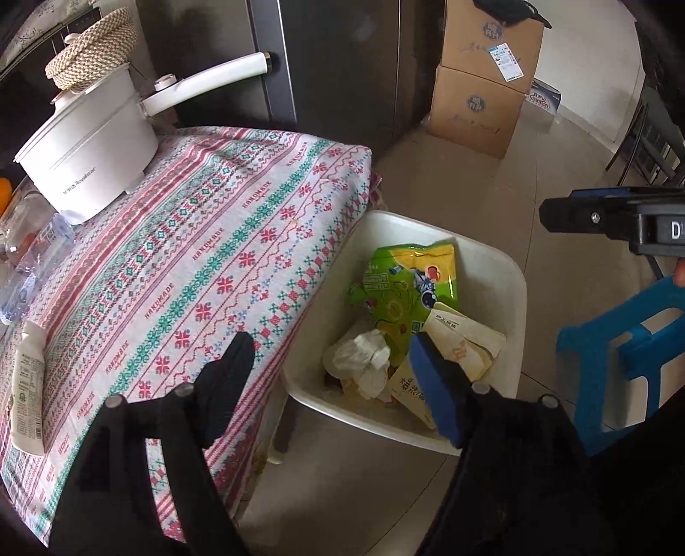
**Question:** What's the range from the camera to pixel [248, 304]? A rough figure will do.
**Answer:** around 19 centimeters

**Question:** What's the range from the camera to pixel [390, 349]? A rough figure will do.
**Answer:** around 35 centimeters

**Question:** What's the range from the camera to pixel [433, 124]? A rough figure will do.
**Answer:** around 84 centimeters

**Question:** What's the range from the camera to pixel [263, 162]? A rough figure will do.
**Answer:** around 28 centimeters

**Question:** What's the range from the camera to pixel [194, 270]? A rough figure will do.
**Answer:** around 21 centimeters

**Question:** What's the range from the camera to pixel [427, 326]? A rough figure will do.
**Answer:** around 27 centimeters

